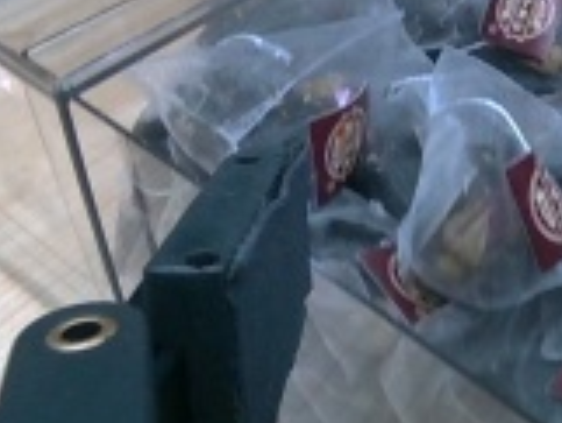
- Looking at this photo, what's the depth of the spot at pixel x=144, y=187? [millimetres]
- roughly 160 mm
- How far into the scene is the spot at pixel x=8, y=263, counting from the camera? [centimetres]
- roughly 25.0 cm
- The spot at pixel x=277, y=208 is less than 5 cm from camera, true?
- no
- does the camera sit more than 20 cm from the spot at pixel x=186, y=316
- no
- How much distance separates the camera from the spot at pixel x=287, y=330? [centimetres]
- roughly 9.2 cm
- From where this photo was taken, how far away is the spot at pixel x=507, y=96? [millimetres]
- roughly 153 mm
